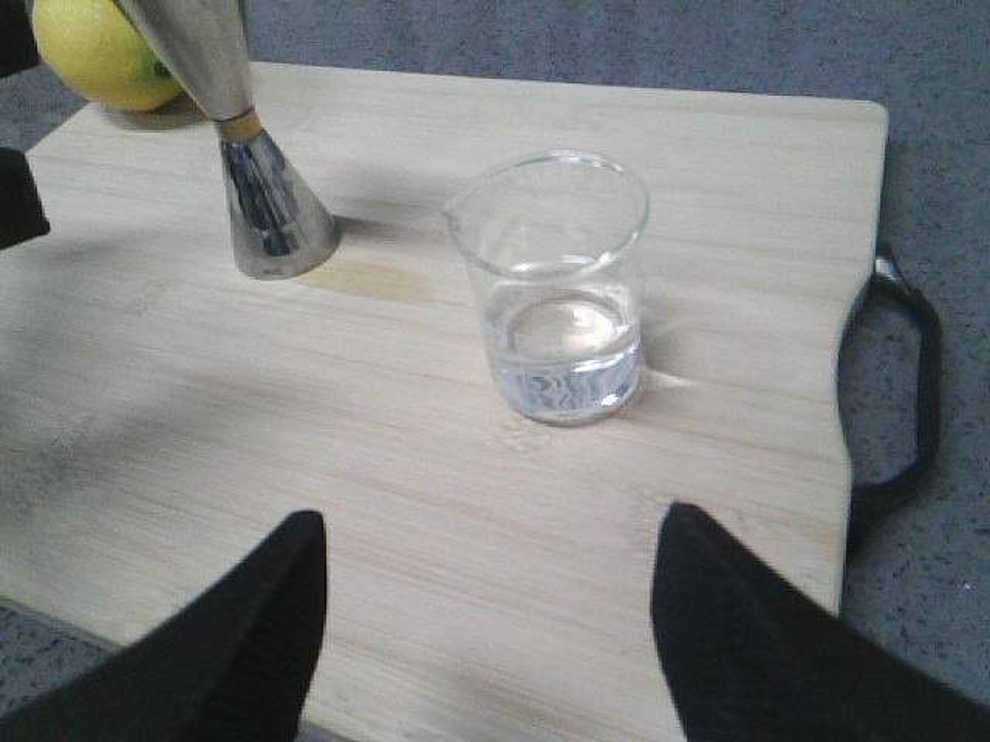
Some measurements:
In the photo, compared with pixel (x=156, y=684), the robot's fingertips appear higher.
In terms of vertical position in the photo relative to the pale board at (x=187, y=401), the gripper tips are further down.
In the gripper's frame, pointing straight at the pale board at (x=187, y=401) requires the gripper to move down.
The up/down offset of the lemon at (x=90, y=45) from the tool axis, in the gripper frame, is 8.0 centimetres up.
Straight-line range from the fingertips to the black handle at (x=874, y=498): 12.0 centimetres.
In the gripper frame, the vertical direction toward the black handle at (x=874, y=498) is down.
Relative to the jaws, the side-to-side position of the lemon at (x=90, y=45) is 17.3 centimetres to the left.
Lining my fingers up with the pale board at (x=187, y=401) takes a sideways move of 9.7 centimetres to the left.
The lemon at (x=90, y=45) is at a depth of 32.8 centimetres.
